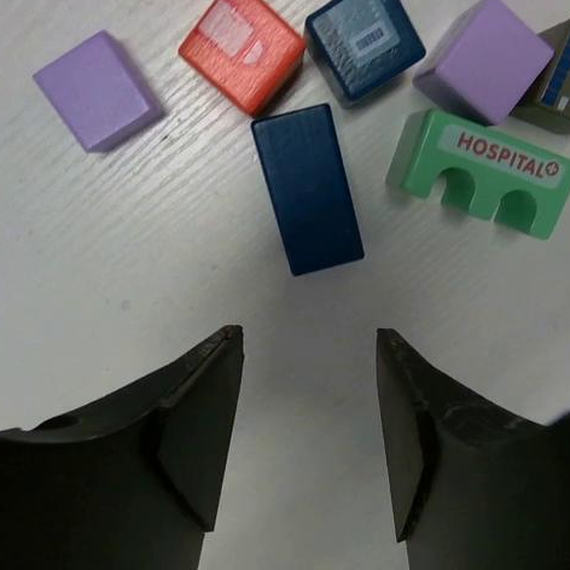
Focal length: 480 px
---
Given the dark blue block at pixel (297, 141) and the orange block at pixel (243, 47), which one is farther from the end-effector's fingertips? the orange block
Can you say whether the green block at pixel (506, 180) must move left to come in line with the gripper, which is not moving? yes
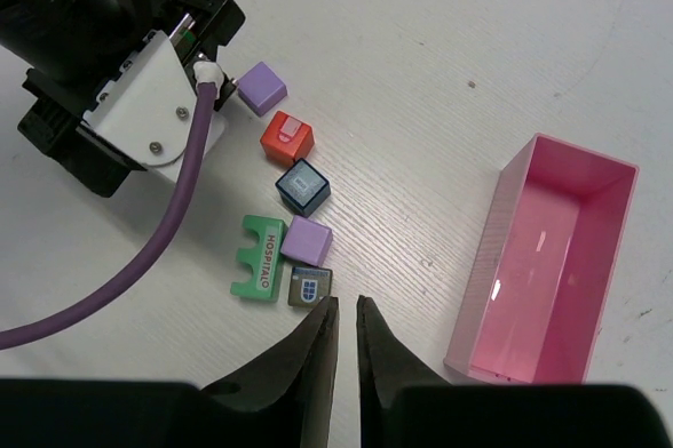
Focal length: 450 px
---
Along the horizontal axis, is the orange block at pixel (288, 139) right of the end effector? no
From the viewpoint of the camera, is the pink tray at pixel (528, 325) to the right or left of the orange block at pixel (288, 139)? right
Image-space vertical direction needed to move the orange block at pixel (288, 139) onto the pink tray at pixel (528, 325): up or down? down
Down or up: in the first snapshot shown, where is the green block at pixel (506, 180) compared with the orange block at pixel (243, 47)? down
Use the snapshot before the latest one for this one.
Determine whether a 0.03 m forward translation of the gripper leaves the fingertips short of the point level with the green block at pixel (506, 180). yes
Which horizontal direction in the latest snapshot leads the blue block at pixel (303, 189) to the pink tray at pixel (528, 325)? right
